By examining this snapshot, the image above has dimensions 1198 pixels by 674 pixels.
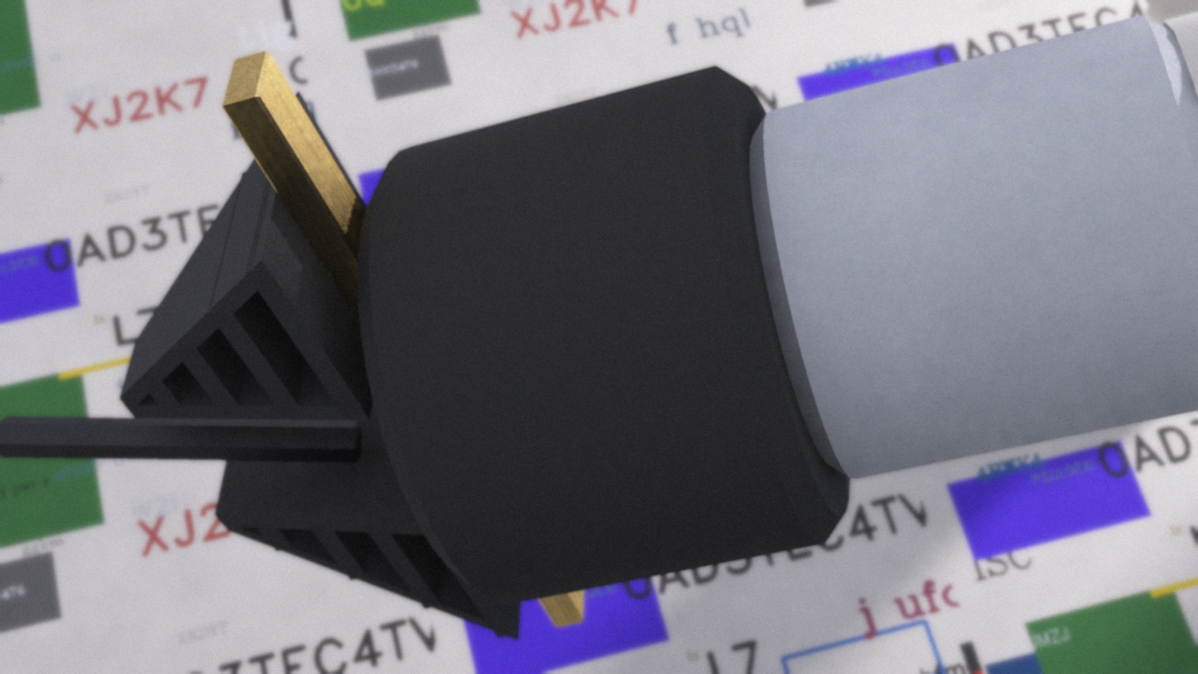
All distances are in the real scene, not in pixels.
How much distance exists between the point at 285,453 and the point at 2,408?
1.495 feet

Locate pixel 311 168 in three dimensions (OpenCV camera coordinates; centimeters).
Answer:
(-4.2, -2.4, 25.1)

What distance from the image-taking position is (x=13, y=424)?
0.979 ft

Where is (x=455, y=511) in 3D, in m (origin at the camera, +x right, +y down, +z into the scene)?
(-0.021, 0.026, 0.254)

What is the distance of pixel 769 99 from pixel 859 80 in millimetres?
42

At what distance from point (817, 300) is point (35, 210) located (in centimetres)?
58.0

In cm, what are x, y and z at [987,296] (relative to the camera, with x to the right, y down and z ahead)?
(5.3, -0.6, 23.8)

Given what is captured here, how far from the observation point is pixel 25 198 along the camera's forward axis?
75.3 centimetres

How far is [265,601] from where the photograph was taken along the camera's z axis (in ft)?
2.23

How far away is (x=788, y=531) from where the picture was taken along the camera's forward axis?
25.6 centimetres

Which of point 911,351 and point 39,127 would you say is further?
point 39,127

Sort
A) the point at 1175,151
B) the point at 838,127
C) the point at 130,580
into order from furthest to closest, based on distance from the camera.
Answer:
the point at 130,580
the point at 838,127
the point at 1175,151

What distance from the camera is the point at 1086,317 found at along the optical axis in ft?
0.78

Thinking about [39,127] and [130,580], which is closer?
[130,580]

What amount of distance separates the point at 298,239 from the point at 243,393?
3.3cm

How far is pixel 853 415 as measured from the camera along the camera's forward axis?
0.25m

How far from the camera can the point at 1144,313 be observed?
9.24 inches

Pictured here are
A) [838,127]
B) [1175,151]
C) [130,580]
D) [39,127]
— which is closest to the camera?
[1175,151]

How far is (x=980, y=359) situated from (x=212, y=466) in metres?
0.51

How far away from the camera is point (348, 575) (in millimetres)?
308

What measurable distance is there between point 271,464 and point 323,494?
0.01 meters

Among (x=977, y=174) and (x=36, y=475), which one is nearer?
(x=977, y=174)

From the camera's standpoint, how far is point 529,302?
24.5 centimetres
